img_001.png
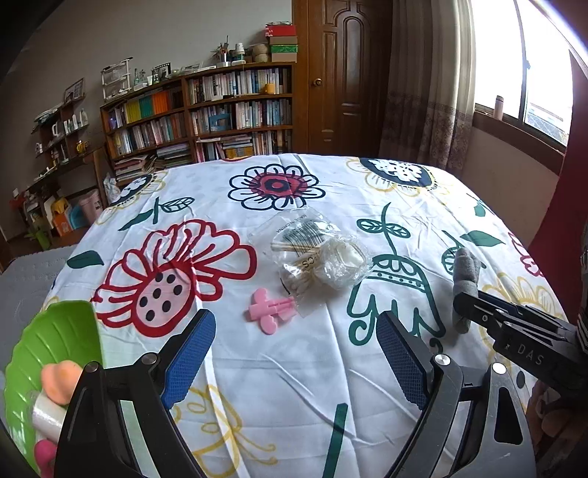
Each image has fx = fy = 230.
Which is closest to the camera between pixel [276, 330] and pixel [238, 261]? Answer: pixel [276, 330]
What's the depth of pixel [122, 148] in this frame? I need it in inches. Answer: 54.0 inches
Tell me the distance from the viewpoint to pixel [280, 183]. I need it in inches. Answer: 13.8 inches
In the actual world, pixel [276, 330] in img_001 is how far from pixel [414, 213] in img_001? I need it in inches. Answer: 10.1 inches
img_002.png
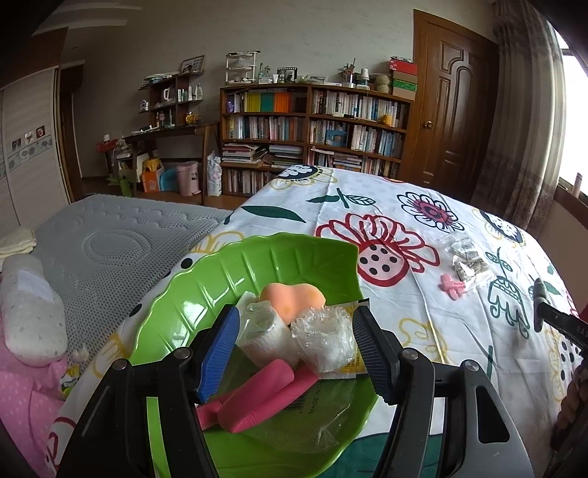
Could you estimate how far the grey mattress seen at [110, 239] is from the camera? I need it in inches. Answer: 31.4 inches
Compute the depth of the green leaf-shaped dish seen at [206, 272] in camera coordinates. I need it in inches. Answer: 7.7 inches
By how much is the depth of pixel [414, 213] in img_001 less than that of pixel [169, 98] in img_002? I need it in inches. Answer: 56.3 inches
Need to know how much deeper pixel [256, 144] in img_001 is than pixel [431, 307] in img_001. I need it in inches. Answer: 56.4 inches
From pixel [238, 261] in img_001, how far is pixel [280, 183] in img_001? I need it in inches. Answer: 6.9 inches
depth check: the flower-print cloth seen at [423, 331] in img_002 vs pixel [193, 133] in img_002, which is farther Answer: pixel [193, 133] in img_002
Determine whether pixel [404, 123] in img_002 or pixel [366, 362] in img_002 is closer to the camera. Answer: pixel [366, 362] in img_002
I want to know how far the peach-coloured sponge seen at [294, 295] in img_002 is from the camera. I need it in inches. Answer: 7.2 inches
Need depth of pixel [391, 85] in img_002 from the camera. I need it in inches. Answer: 51.6 inches
